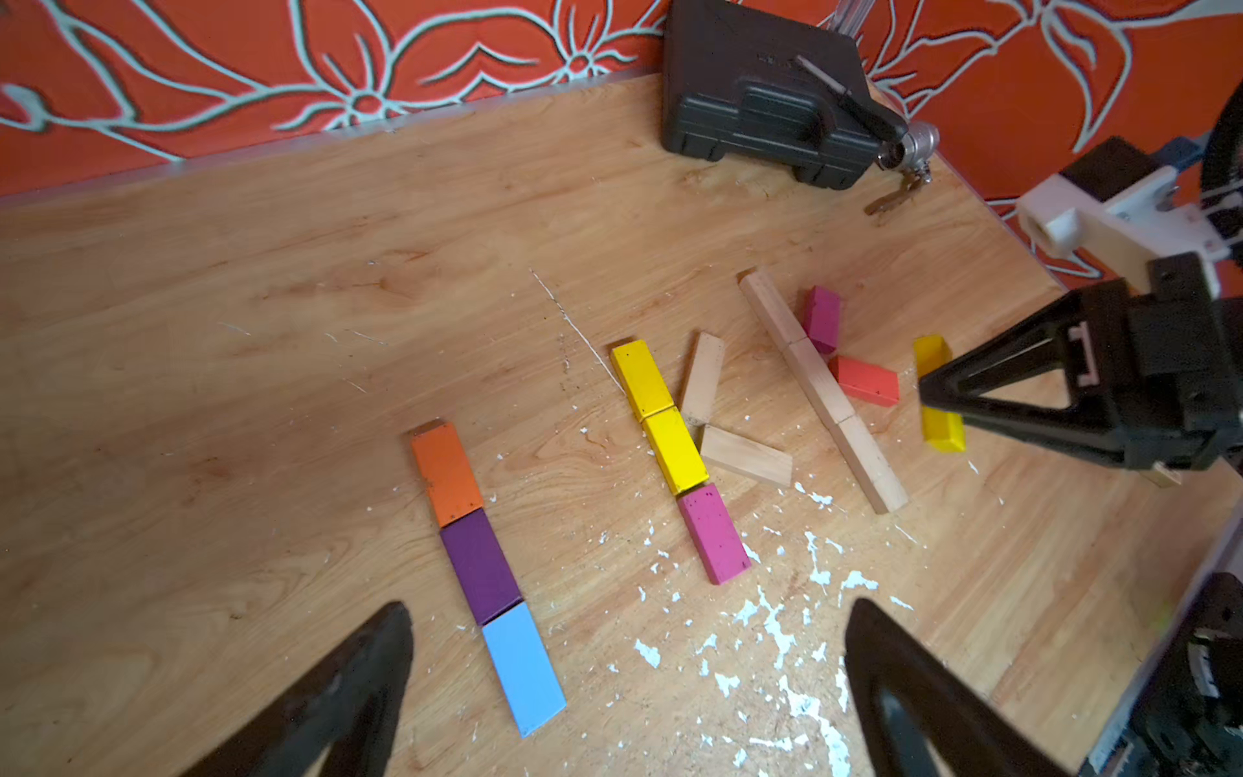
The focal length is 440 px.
<question>Would a block dropped immediately to the image-left of the orange block at <455, 495> crowd the space between the orange block at <455, 495> and the small yellow block at <671, 441>? Answer in JSON.</question>
<answer>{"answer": "no"}</answer>
<question>With image x growing to the right, if the target is the orange block at <455, 495> and the gripper is at the small yellow block at <671, 441>, is the error (target x minus gripper x) negative or positive? Answer in JSON.</question>
<answer>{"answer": "negative"}</answer>
